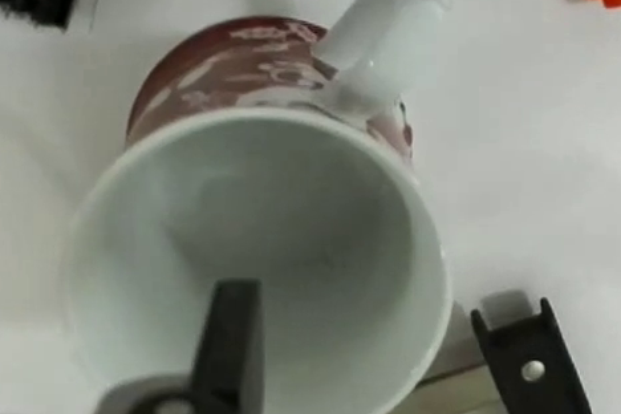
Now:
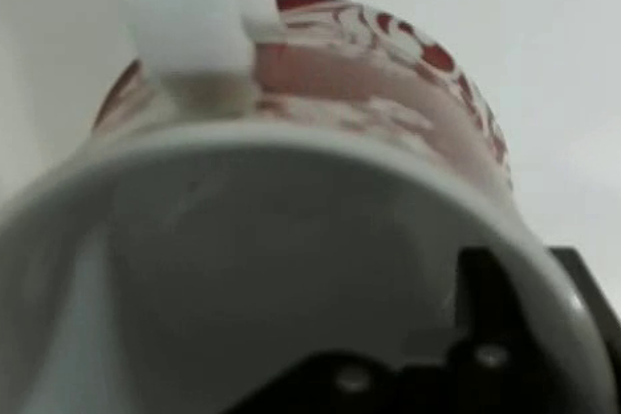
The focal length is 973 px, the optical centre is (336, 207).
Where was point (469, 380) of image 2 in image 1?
on the gripper
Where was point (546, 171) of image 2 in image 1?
out of view
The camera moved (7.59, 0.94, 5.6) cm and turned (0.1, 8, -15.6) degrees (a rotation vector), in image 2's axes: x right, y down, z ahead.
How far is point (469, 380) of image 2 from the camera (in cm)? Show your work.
Same point in image 1: it moves with the camera, so can't triangulate
Estimated depth ≈ 12.1 cm
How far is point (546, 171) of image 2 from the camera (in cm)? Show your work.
Same point in image 1: out of view, so can't triangulate
Estimated depth ≈ 27.7 cm
